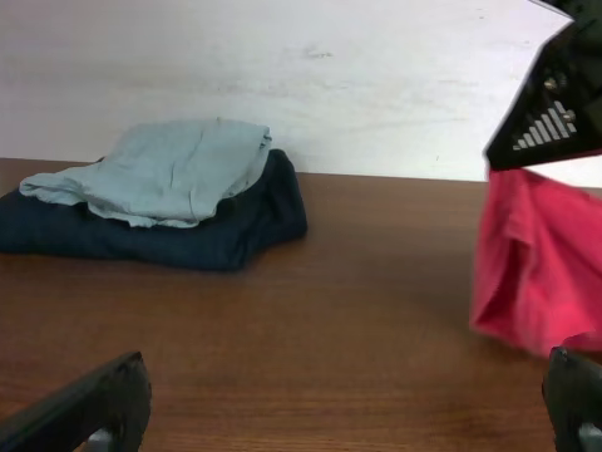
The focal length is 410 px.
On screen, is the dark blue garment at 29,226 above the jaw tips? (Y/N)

Y.

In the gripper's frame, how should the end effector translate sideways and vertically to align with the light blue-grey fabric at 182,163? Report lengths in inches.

7.0in left, 2.3in down.

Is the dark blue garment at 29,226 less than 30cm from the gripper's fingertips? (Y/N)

N.

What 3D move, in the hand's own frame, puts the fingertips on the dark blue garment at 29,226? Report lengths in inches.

12.3in left, 4.0in down, 11.1in forward.

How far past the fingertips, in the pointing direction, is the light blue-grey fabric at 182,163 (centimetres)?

34.9cm.

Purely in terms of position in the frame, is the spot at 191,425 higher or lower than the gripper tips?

Lower.

